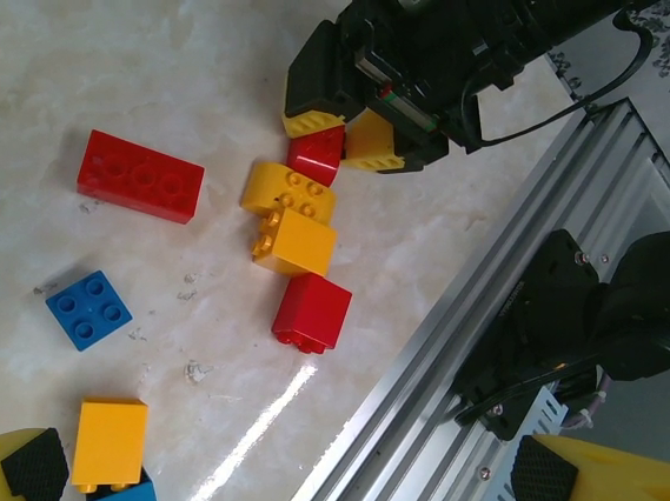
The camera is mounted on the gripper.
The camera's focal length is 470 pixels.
open gripper how much for the blue lego @ column 90, row 311?
31 mm
Tell me how far it is between the long red lego @ column 140, row 176 and the yellow lego @ column 111, row 442.
141 mm
Okay, and how long is the long red lego @ column 140, row 176?
63 mm
